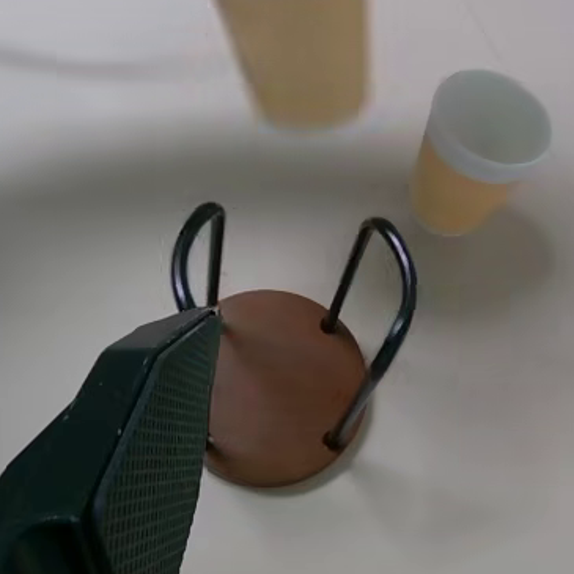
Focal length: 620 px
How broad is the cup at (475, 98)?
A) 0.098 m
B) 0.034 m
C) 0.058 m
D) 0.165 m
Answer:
C
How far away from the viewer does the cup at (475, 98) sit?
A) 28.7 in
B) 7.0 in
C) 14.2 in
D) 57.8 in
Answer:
C
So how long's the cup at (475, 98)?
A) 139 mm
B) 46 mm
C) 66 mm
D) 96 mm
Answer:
D
